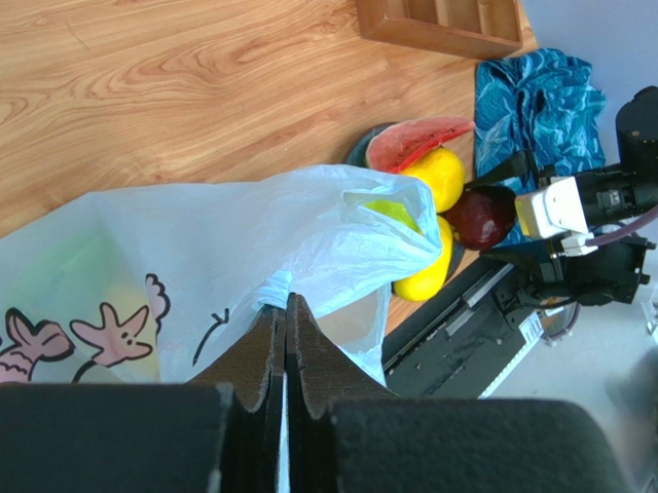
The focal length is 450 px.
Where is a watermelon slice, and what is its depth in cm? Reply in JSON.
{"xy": [411, 138], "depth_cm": 45.0}
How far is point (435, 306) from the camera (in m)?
0.583
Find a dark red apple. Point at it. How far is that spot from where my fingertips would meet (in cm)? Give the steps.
Where the fingertips would meet: pixel (286, 305), depth ≈ 14.9 cm
Dark red apple: pixel (481, 216), depth ≈ 49.9 cm
Ahead = object depth - fingertip depth = 49.9 - 14.9 = 35.0 cm
Right of the fingertips ≈ 21.8 cm
Down from the fingertips ≈ -5.7 cm
Straight-line distance = √(ahead² + right² + down²) = √(35.0² + 21.8² + (-5.7)²) = 41.6 cm
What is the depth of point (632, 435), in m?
0.768
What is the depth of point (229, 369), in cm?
8.6
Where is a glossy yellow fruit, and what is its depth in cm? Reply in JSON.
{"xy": [439, 168], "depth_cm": 47.6}
